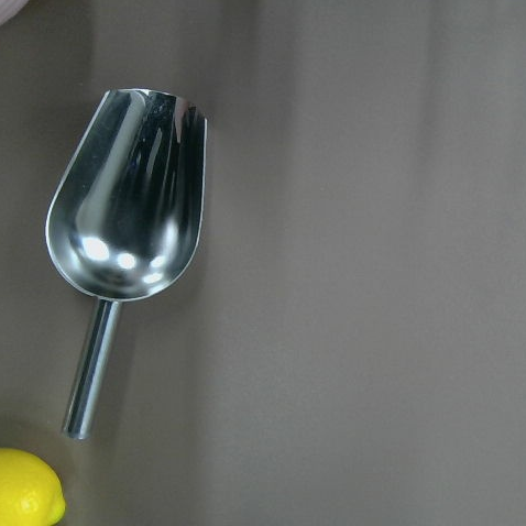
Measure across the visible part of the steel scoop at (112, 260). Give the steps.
True size: about 8.4 cm
Opposite edges: (46, 227), (165, 287)
Size in the image = sqrt((165 - 46)^2 + (287 - 227)^2) = 133 px
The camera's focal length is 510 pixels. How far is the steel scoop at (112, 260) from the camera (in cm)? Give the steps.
Depth = focal length * true size / size in the image = 510 * 8.4 / 133 = 32.2 cm
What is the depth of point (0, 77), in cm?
35.5
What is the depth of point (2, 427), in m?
0.387
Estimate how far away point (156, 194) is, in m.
0.352
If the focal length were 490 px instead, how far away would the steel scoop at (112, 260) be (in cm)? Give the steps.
Depth = focal length * true size / size in the image = 490 * 8.4 / 133 = 30.9 cm
